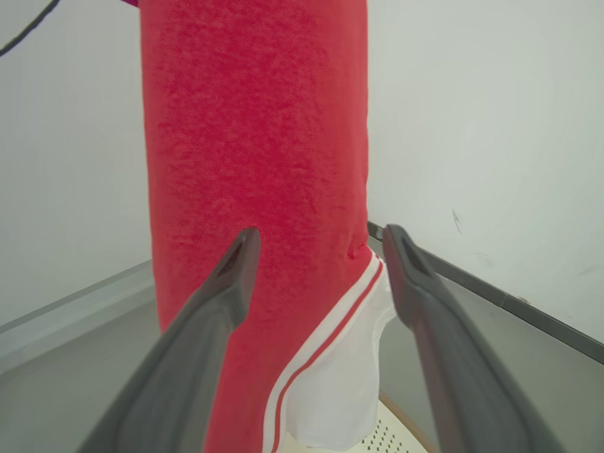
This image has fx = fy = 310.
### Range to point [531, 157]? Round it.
Depth: 0.59 m.

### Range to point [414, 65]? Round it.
Depth: 0.74 m.

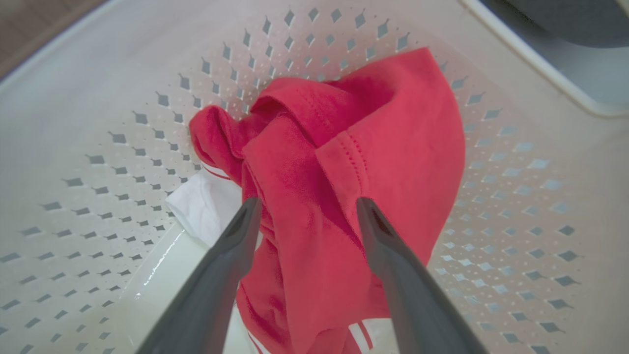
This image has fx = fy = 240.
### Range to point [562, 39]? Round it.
Depth: 0.21 m.

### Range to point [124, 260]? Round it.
Depth: 0.19 m.

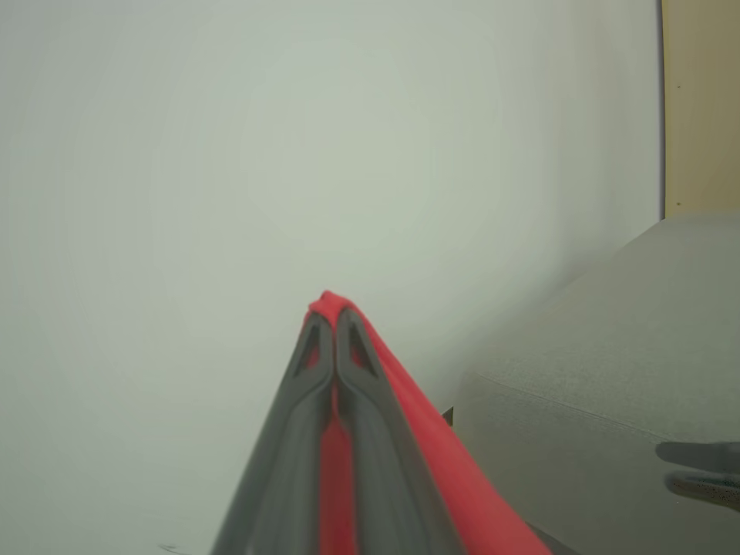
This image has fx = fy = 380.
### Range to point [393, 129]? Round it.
Depth: 0.80 m.

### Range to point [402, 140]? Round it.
Depth: 0.82 m.

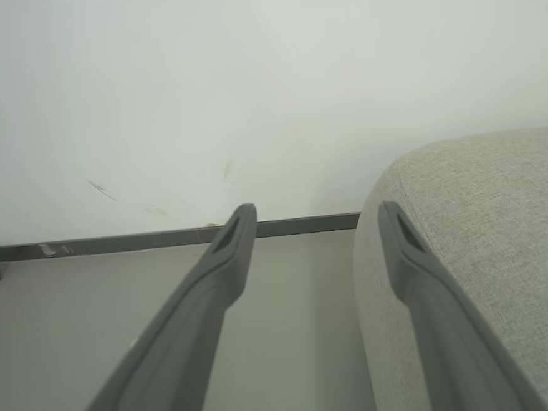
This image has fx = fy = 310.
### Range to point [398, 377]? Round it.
Depth: 0.21 m.

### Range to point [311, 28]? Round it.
Depth: 0.48 m.

